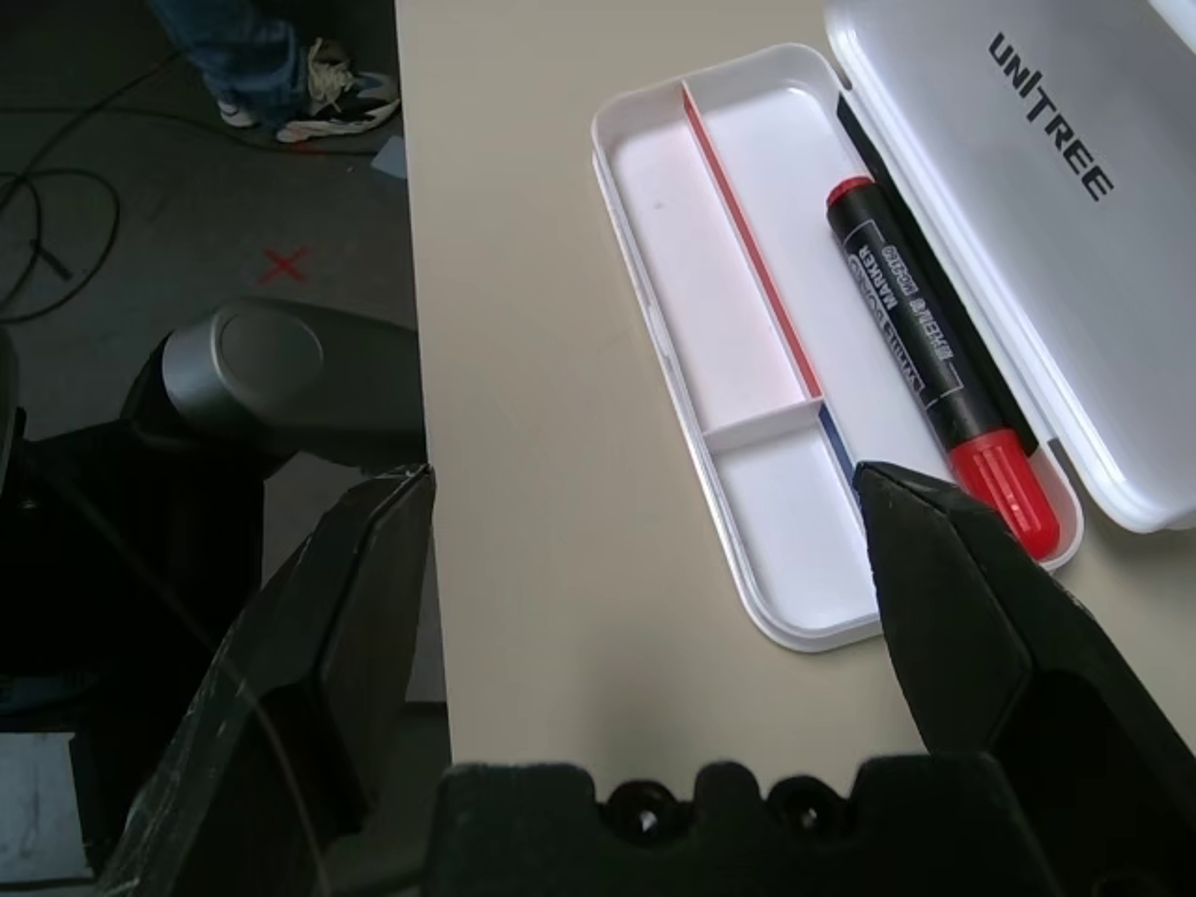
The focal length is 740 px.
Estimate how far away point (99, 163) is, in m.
1.426
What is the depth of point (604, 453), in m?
0.223
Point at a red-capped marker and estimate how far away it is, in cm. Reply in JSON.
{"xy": [991, 466], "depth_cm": 18.8}
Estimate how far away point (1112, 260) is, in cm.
16.2
